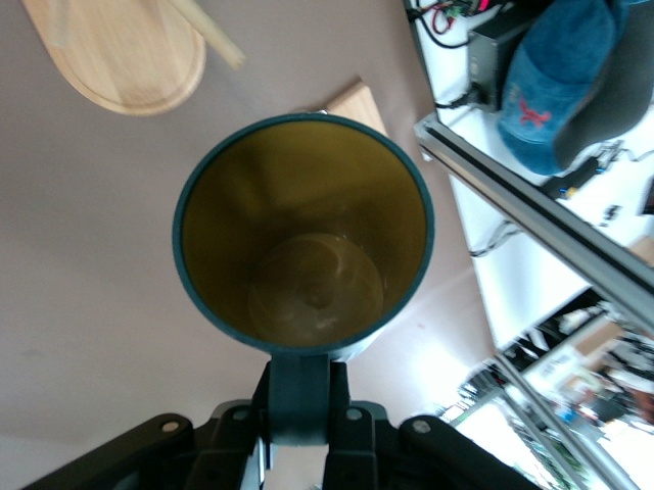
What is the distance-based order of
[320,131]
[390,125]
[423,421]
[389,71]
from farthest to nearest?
1. [390,125]
2. [389,71]
3. [320,131]
4. [423,421]

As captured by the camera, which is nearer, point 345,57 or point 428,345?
point 345,57

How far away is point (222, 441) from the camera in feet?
0.334

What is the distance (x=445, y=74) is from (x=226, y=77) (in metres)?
0.332

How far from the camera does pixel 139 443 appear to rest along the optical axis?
10.3 centimetres

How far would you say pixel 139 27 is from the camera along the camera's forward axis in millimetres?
369

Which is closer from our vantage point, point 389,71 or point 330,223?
point 330,223

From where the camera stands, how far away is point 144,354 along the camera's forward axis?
66.3 cm

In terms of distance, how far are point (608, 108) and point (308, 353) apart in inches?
27.93

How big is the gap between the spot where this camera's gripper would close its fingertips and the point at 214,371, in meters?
0.676

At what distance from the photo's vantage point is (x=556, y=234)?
0.440 meters

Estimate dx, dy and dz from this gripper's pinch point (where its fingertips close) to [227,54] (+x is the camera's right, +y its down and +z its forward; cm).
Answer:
(-3.9, -15.6, 2.6)

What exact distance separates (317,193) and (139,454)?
10.9 cm

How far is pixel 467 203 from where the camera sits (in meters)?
0.815

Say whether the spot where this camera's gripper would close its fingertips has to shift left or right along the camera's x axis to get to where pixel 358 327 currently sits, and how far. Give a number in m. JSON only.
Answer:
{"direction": "right", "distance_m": 0.023}

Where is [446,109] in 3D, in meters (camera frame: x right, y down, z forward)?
(0.182, -0.220, 0.620)

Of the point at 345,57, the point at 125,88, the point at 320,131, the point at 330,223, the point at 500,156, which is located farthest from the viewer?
the point at 500,156

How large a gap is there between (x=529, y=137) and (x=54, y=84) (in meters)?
0.597

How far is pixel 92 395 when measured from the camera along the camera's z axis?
670 millimetres

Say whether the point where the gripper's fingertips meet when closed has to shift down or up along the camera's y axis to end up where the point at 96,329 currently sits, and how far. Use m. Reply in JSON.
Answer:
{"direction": "down", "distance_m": 0.056}

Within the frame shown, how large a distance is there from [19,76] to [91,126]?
6.8 centimetres

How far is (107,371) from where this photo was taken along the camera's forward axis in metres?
0.649

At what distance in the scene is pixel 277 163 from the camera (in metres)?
0.147

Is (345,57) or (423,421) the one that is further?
(345,57)

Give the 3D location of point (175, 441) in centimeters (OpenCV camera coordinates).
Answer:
(-4.2, 5.2, 10.6)

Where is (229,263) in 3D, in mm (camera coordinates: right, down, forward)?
(-41, 6, 162)

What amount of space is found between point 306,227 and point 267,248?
21mm
